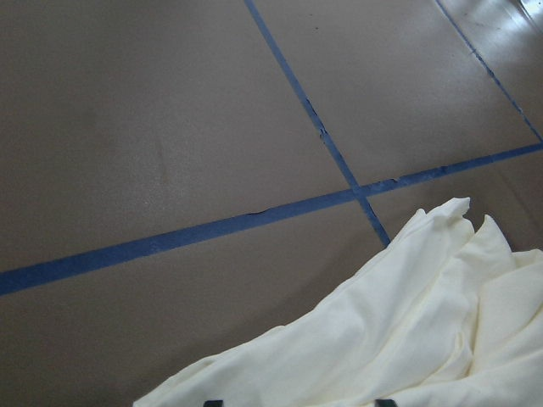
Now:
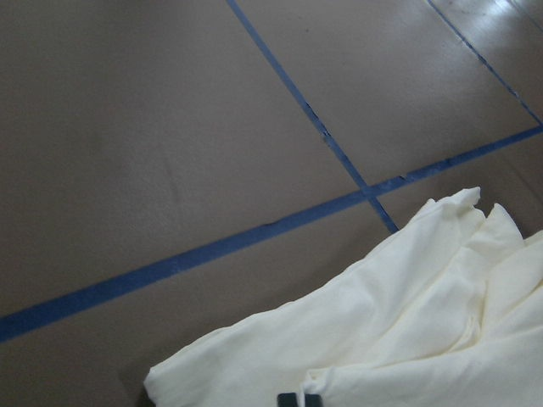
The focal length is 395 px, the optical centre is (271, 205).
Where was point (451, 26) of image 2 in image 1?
[463, 37]
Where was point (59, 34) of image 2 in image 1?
out of view
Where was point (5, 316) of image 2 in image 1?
out of view
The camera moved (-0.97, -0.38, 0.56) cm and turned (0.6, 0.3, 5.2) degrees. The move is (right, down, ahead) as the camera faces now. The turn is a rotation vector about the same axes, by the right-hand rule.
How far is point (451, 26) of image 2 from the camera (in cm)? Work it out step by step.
Match in image 1: (463, 37)
Lens distortion: small
Corrected for the turn = (463, 37) rotated by (-0.6, -0.3, -5.2) degrees = (444, 26)
Disparity in x = 444 - 451 = -7 px, too small to triangulate
Depth by eye ~ 62.1 cm
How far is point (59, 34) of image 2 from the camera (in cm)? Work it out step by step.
Match in image 1: out of view, so can't triangulate
Depth by eye ~ 27.8 cm
